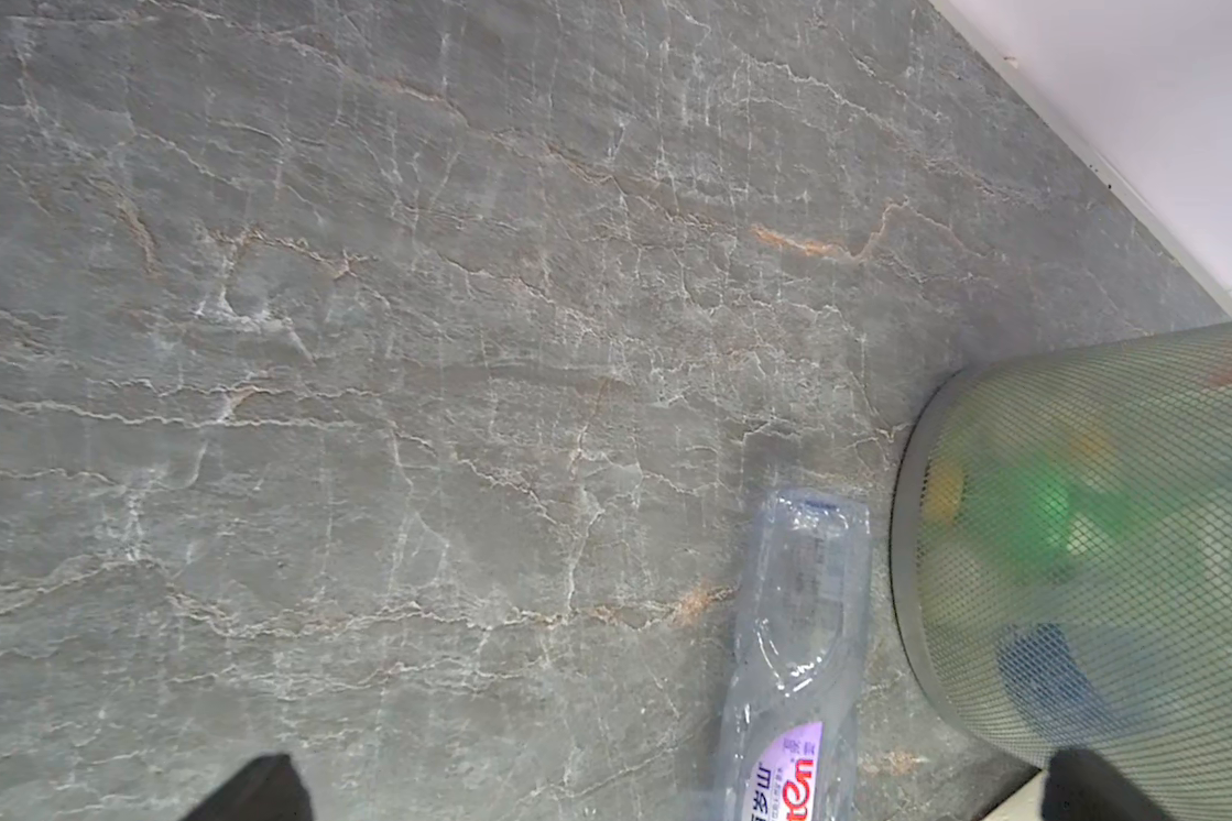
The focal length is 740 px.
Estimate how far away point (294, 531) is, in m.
0.24
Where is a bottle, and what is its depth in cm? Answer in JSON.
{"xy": [789, 721], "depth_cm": 29.6}
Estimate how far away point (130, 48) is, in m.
0.23
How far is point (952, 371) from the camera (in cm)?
44.5
